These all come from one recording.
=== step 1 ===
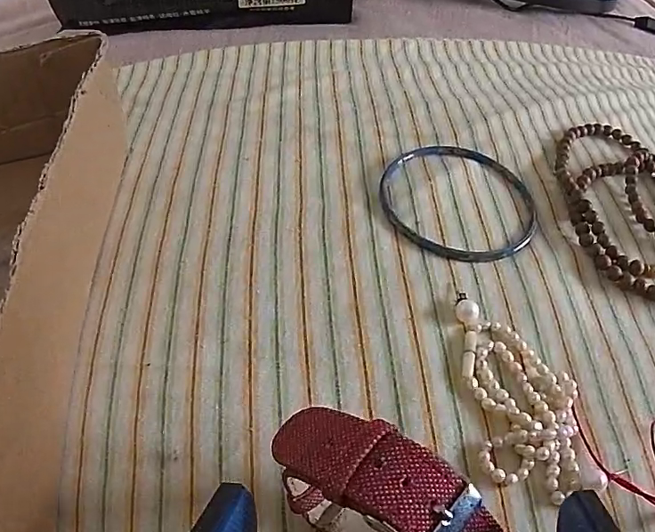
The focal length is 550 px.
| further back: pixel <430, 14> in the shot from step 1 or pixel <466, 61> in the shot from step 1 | pixel <430, 14> in the shot from step 1 |
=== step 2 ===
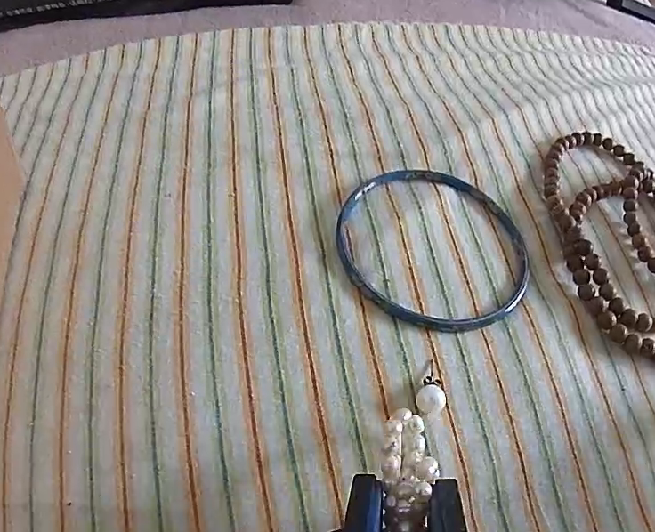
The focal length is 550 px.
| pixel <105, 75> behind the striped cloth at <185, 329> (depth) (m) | 0.083 |
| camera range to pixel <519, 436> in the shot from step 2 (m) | 0.150 |
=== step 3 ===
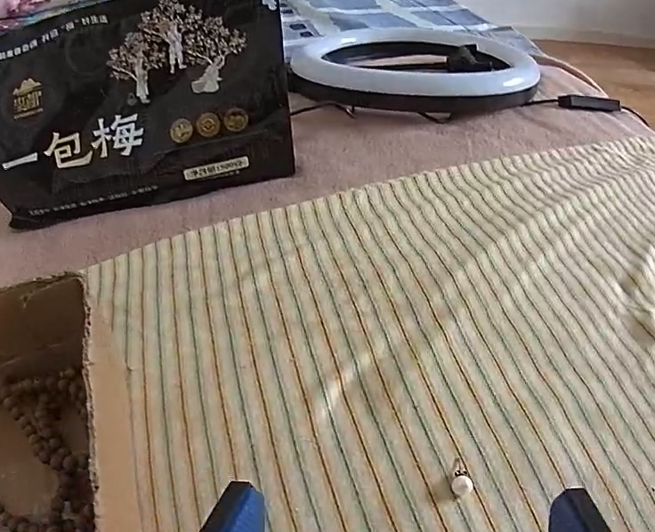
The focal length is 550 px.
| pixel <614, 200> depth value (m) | 0.358 |
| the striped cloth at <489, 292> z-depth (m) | 0.290 |
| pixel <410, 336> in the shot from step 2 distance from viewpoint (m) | 0.169 |
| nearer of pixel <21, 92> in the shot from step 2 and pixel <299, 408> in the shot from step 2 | pixel <299, 408> in the shot from step 2 |
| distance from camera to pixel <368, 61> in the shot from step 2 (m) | 0.266 |
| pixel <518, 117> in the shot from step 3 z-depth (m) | 0.473 |
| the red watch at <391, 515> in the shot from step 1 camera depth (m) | 0.082 |
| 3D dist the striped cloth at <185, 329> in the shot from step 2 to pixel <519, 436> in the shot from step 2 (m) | 0.106 |
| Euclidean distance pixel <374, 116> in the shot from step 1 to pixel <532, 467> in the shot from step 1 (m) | 0.190 |
